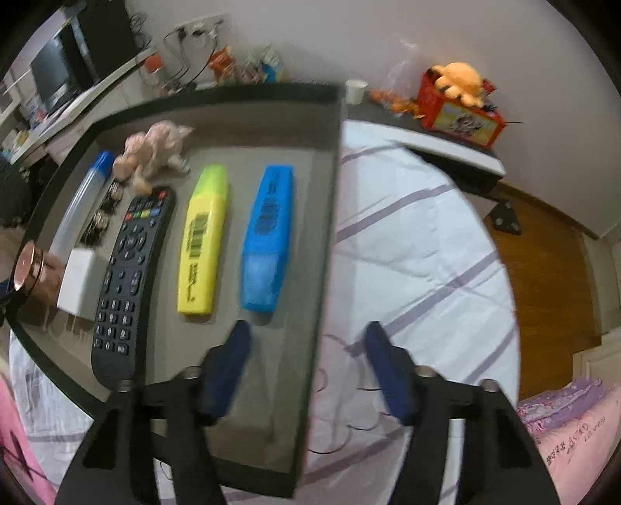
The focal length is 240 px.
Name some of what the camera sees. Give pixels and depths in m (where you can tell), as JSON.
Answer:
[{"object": "blue highlighter", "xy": [268, 237], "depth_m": 0.129}, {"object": "yellow highlighter", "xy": [202, 241], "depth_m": 0.131}, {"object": "black remote", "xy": [131, 280], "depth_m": 0.122}, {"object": "dark-rimmed tray", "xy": [326, 217]}]

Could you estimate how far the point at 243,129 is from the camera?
17.3 cm

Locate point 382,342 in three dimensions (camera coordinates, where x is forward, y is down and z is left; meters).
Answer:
(0.096, 0.033, -0.032)

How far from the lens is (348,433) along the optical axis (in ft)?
0.342

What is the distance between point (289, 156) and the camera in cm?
17.5

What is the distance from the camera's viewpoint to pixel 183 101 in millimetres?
152

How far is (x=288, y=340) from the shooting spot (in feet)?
0.403

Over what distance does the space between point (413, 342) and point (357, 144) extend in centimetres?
16.3

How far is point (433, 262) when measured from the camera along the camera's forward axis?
14.1 centimetres

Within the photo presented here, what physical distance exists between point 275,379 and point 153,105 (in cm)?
24.8

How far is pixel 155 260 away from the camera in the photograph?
0.139 m

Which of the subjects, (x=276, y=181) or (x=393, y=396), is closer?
(x=393, y=396)

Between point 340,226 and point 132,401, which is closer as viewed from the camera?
point 132,401

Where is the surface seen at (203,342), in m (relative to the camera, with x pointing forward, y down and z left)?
(0.122, 0.043, 0.058)

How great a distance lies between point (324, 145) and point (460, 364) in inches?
7.36

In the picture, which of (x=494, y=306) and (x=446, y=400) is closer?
(x=446, y=400)

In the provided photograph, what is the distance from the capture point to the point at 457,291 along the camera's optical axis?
13.3 centimetres

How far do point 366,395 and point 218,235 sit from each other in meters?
0.127
